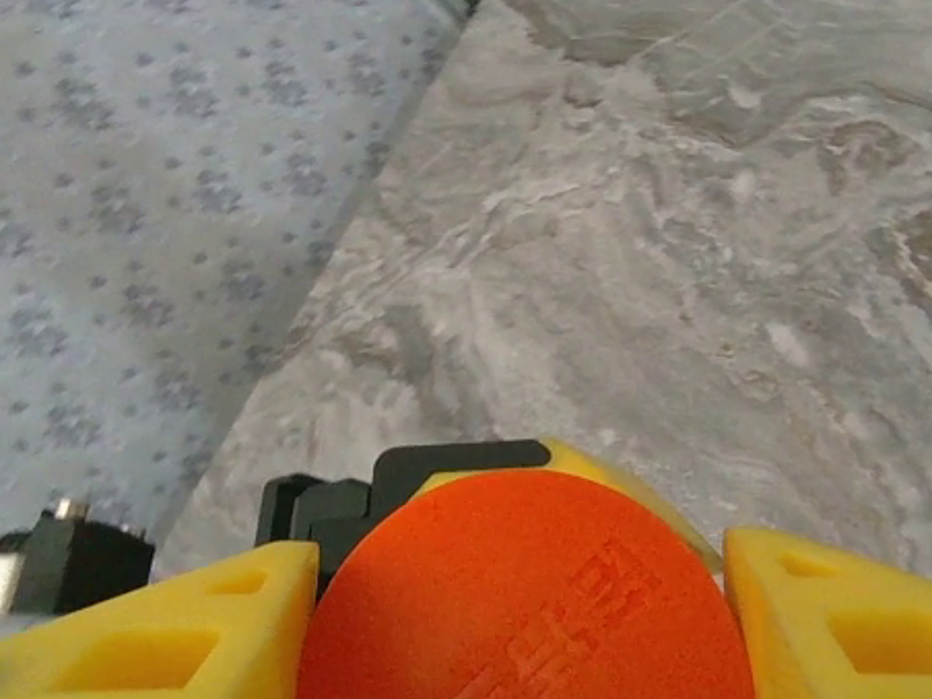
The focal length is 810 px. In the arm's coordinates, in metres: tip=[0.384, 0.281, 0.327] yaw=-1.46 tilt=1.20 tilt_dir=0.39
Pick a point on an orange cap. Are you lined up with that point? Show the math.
Orange cap: at (526, 642)
Going straight down, the gripper lands at: (517, 575)
Offset right in the image: about 0.006 m
Offset up in the image: about -0.010 m
Image right, in the arm's axes = (cos(yaw), sin(yaw)) = (cos(-1.46), sin(-1.46)) = (0.111, -0.994)
Image up, in the arm's axes = (-sin(yaw), cos(yaw)) = (0.994, 0.111)
Move = offset right * image right + offset up * image up = 0.006 * (0.111, -0.994) + (-0.010) * (0.994, 0.111) = (-0.009, -0.007) m
New position = tip + move = (0.384, 0.281) + (-0.009, -0.007) = (0.375, 0.274) m
Distance to move = sqrt((-0.009)^2 + (-0.007)^2) = 0.011 m
Lined up (within 0.02 m)? 0.011 < 0.02, so yes
